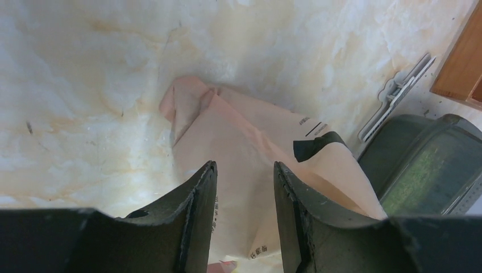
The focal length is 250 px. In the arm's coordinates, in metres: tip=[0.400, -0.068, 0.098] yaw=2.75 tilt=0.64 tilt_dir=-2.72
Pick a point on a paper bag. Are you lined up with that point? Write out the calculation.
Paper bag: at (233, 130)
Going straight down, the gripper lands at: (228, 151)
Offset right in the image ≈ 0.007 m
Offset up in the image ≈ 0.013 m
Image right, in the arm's axes = (cos(yaw), sin(yaw)) = (cos(2.75), sin(2.75)) = (-0.924, 0.382)
Image up, in the arm's axes = (-sin(yaw), cos(yaw)) = (-0.382, -0.924)
Move = offset right * image right + offset up * image up = 0.007 * (-0.924, 0.382) + 0.013 * (-0.382, -0.924) = (-0.011, -0.009) m
Goal = tip + move = (0.400, -0.068) + (-0.011, -0.009) = (0.389, -0.077) m
Distance to move = sqrt((-0.011)^2 + (-0.009)^2) = 0.014 m
Lined up (within 0.02 m)? 0.014 < 0.02, so yes
